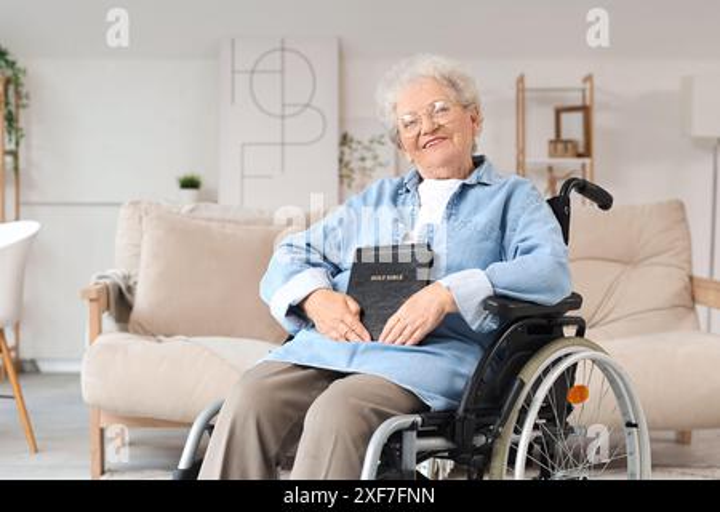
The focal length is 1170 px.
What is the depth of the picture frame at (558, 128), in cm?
585.9
